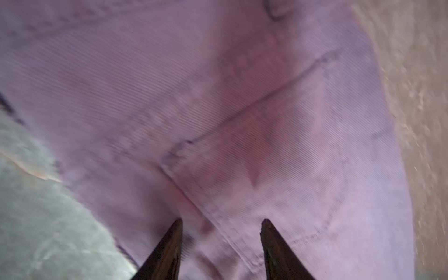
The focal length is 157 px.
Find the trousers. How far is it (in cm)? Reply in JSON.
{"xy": [218, 108], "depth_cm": 11.0}
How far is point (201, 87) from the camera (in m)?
0.103
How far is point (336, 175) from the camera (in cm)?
15.3
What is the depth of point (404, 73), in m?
0.169
